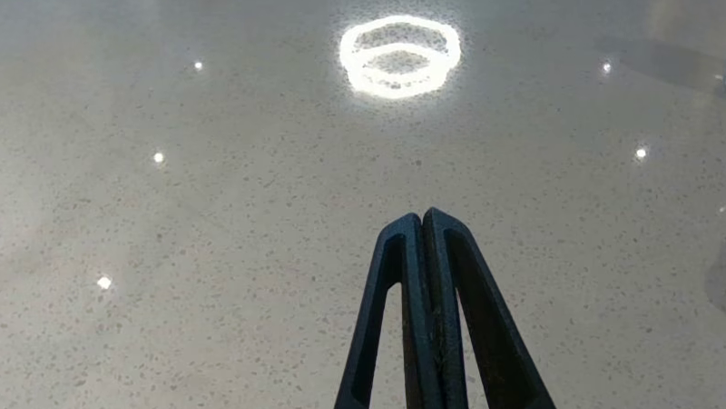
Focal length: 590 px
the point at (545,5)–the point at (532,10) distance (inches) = 0.8
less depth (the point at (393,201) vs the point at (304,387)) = point at (304,387)
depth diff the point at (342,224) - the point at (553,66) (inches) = -5.4
